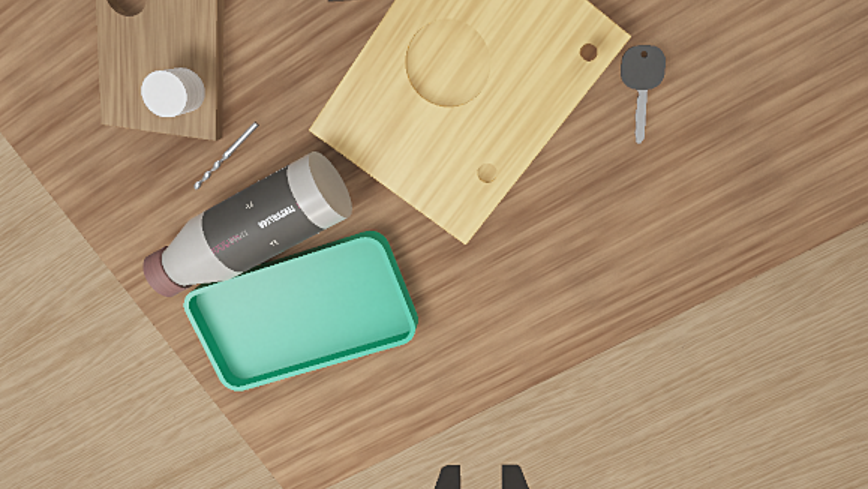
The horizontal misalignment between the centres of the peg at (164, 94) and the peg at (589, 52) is 24.1 cm.
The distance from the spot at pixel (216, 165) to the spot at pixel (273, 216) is 6.8 cm.
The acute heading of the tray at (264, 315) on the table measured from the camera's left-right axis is 20°.
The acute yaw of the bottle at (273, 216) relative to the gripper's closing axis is 27°.
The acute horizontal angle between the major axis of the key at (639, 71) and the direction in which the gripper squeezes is 90°.
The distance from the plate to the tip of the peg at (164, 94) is 2.4 cm.
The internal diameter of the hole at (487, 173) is 1.2 cm.
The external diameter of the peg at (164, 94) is 2.6 cm.
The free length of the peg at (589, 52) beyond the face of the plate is 1.0 cm.
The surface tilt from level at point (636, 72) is 0°.
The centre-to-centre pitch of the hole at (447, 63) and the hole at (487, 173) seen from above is 6.8 cm.
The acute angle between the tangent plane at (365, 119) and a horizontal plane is 0°.
